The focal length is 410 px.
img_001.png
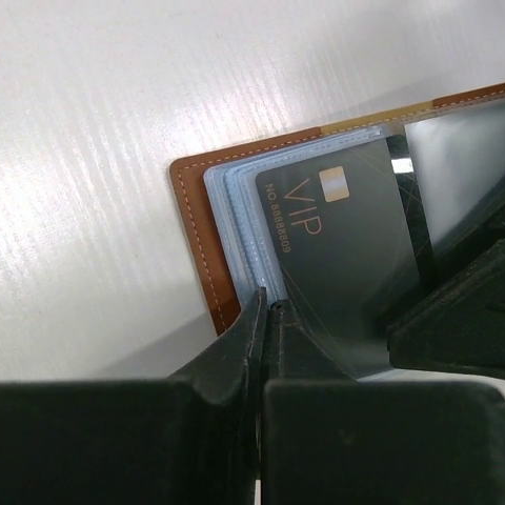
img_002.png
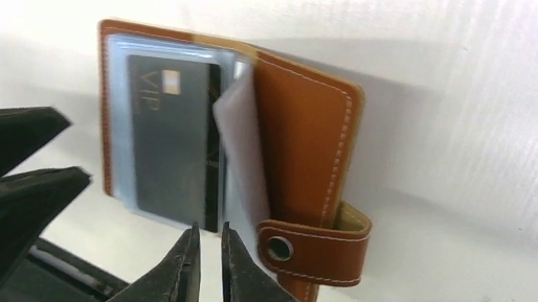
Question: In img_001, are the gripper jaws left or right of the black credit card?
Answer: left

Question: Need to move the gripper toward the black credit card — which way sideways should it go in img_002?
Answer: left

